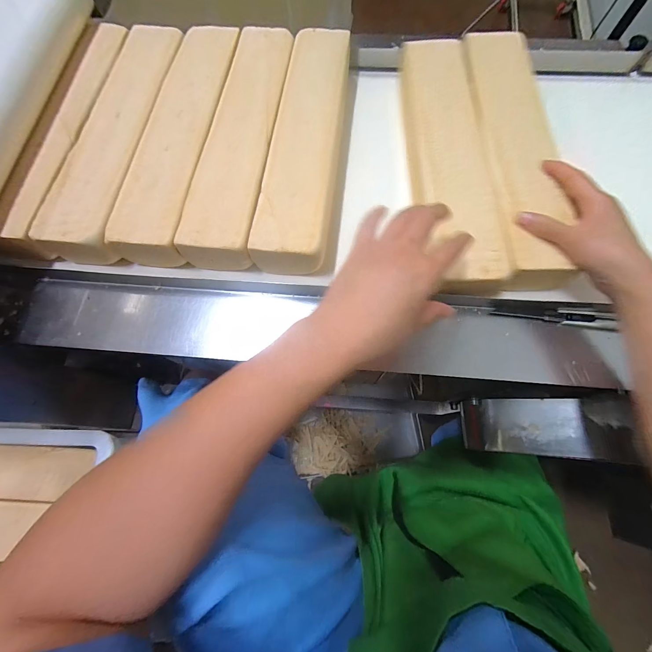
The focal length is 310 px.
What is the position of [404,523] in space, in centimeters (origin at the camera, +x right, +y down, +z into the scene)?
(11.0, 27.8, 43.7)

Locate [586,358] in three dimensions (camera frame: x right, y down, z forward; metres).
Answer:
(0.299, 0.038, 0.356)

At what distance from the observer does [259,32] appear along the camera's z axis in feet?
1.428

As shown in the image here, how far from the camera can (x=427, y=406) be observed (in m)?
1.148

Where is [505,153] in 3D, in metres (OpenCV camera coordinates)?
(0.207, -0.199, 0.358)

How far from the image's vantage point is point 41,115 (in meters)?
0.389

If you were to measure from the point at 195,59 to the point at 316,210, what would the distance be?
0.988 ft

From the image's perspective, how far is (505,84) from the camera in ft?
1.281

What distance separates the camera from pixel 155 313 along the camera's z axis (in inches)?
13.76

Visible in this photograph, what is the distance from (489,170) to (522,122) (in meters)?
0.085

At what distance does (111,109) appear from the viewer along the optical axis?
1.276 feet

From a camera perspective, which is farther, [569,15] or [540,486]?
[569,15]

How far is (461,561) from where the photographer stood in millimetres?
370

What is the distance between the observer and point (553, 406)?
0.434m

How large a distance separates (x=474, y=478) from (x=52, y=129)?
0.779 meters

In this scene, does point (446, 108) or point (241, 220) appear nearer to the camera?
point (241, 220)

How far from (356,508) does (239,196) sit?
0.434 m

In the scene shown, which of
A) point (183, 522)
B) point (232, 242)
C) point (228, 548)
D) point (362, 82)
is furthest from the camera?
point (362, 82)

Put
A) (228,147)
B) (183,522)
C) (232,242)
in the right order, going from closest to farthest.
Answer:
(183,522)
(232,242)
(228,147)

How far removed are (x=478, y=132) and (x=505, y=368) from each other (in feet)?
0.908

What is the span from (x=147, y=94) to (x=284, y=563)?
0.538 m

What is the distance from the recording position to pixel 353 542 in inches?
13.16

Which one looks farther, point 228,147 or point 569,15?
point 569,15
